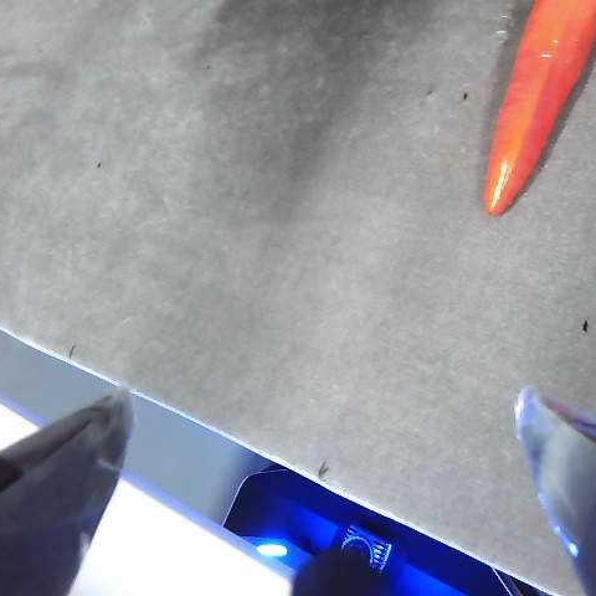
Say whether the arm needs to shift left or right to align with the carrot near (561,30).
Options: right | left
right
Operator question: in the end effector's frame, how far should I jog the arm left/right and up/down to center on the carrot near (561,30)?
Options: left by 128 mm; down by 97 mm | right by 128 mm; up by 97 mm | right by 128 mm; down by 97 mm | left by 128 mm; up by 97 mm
right by 128 mm; up by 97 mm
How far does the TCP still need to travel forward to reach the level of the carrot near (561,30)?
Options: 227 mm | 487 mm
227 mm
